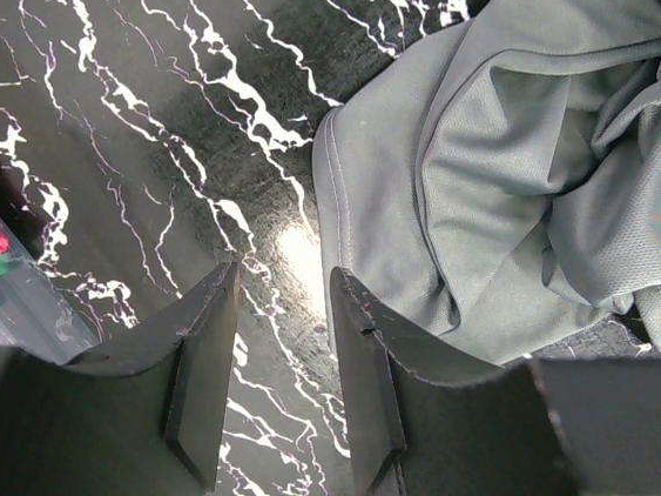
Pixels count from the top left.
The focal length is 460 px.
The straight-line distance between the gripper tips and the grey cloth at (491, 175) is fourteen centimetres.
